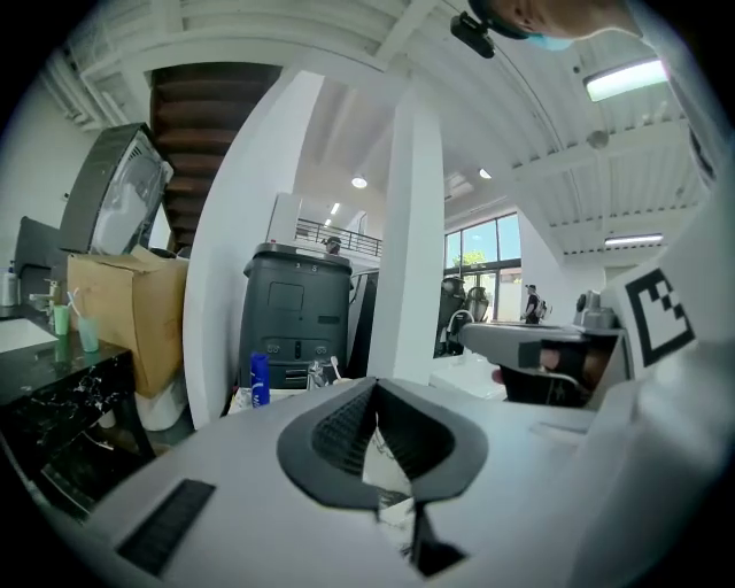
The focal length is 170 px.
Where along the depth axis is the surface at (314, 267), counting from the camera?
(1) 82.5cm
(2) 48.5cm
1
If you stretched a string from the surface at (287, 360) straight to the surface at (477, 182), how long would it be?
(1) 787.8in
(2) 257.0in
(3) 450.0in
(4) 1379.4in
2
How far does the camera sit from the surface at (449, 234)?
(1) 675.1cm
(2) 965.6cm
1
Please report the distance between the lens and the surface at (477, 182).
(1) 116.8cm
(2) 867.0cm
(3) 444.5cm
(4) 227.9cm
3
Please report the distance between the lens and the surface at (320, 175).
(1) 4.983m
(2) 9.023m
1
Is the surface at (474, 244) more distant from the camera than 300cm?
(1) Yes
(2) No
1
